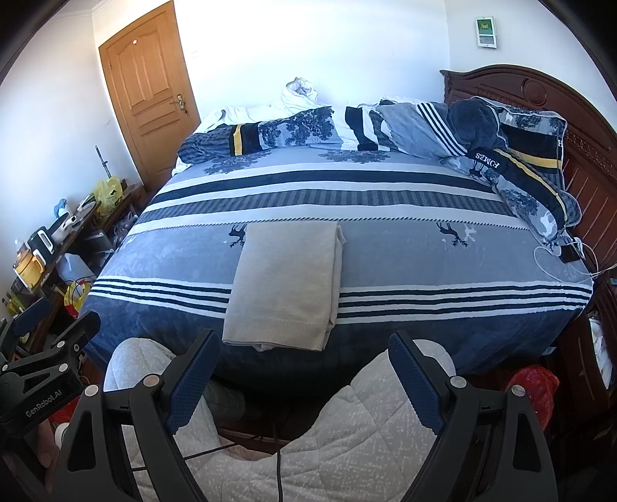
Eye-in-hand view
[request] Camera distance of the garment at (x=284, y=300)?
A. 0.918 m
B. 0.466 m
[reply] B
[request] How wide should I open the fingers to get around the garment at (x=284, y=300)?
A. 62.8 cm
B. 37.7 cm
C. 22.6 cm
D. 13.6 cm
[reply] C
